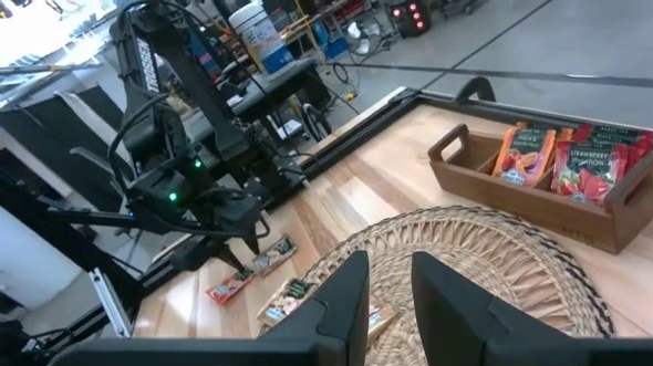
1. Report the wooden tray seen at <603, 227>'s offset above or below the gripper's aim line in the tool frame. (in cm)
down by 7.3
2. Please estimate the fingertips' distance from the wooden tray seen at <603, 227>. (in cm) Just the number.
28.2
